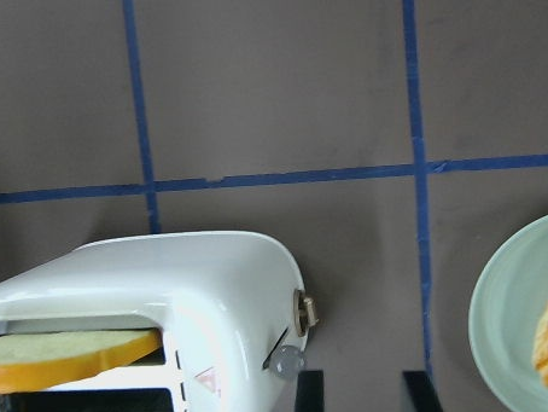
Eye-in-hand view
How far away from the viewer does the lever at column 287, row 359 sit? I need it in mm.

370mm.

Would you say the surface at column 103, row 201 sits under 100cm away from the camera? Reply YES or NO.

YES.

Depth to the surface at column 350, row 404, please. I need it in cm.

51.6cm.

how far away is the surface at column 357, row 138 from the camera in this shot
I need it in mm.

475mm.

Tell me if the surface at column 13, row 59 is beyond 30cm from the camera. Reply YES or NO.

YES.

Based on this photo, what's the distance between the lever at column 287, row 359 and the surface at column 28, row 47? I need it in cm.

37.5cm.

